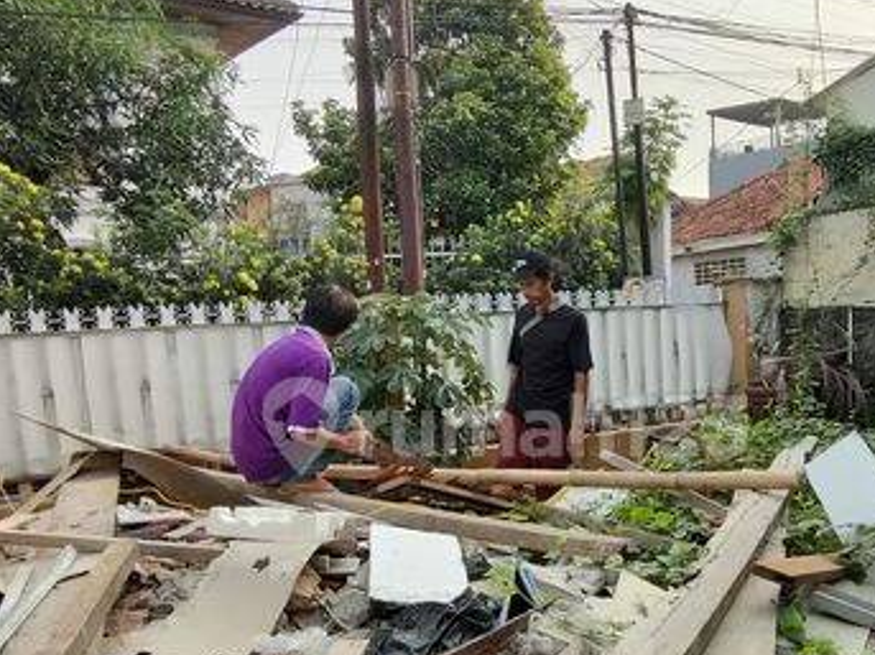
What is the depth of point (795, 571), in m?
2.80
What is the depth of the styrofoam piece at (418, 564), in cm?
294.3
